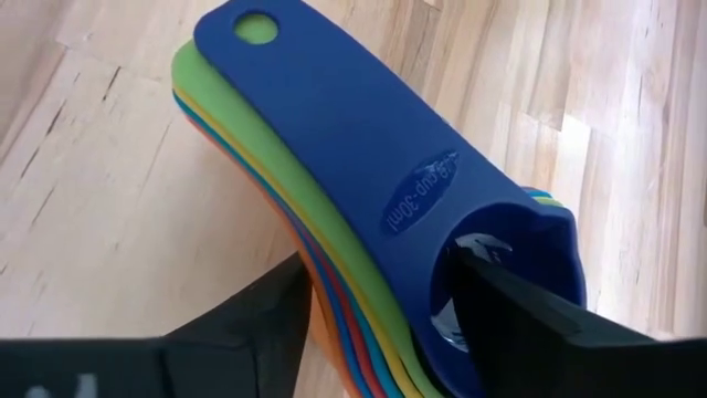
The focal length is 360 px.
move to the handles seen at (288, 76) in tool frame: left: 23 mm; up: 53 mm; back: 15 mm
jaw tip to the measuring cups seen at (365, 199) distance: 40 mm
